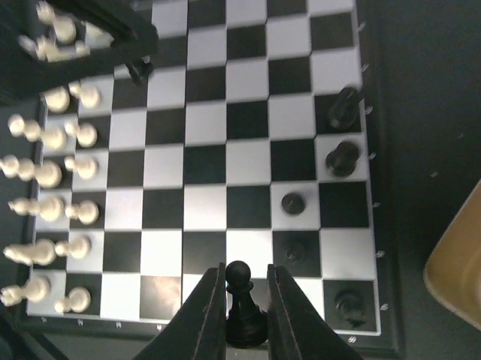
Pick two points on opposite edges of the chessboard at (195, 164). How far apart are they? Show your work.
Physical size ≈ 27.2 cm
Edge pixels: (36, 154), (385, 178)
Size in pixels = √((385 - 36)² + (178 - 154)²) = 350 px
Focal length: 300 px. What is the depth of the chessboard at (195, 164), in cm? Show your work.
Distance from the camera = focal length × physical size / size in pixels = 300 × 27.2 / 350 = 23.3 cm
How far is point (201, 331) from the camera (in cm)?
5.6
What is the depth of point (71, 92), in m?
0.25
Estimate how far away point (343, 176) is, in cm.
19.4
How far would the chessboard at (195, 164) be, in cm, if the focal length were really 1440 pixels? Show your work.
Distance from the camera = focal length × physical size / size in pixels = 1440 × 27.2 / 350 = 111.9 cm
